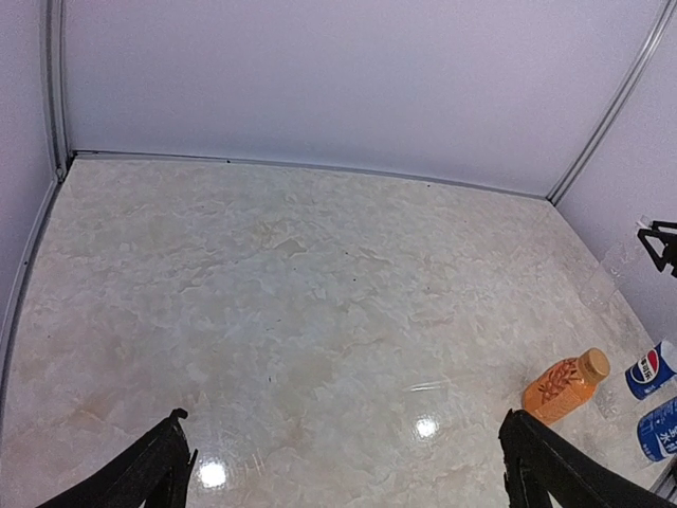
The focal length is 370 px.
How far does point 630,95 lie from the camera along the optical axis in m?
0.719

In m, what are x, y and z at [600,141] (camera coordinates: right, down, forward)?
(0.722, -0.314, 0.827)

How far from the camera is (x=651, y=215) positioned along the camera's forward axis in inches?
27.62

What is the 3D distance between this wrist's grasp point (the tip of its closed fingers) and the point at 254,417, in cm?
25.7

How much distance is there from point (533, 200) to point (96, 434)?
3.290 feet

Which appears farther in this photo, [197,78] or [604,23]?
[604,23]

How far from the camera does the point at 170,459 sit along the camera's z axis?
83 millimetres

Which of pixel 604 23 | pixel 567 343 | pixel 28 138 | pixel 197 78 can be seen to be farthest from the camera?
pixel 604 23

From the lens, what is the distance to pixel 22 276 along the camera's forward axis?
0.353m

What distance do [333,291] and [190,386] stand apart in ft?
0.683

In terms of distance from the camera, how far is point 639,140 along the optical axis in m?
0.716

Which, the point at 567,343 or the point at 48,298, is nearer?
the point at 48,298

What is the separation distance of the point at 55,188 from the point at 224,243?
1.032ft

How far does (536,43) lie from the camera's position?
1.936ft

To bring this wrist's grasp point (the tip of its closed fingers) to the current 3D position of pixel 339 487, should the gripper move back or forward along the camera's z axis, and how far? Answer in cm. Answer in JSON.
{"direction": "forward", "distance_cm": 19.8}

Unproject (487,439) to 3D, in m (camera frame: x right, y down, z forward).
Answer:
(0.168, 0.210, 0.367)

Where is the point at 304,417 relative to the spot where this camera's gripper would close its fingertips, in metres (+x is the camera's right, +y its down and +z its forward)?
(-0.035, 0.104, 0.239)

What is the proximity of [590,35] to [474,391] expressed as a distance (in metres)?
0.779

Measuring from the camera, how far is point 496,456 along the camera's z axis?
1.159 ft

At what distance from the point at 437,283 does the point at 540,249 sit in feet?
1.108

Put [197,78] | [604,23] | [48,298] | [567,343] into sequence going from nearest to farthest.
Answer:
[48,298] → [197,78] → [567,343] → [604,23]

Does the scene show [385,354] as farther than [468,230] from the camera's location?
No

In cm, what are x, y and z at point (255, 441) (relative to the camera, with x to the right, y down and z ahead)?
(-7.6, 16.8, 30.1)

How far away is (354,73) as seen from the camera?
1.849 feet

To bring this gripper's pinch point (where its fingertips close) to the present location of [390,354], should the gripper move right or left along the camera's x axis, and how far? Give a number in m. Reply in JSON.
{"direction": "right", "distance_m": 0.057}

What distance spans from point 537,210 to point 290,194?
0.645 m

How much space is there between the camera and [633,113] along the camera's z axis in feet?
2.371
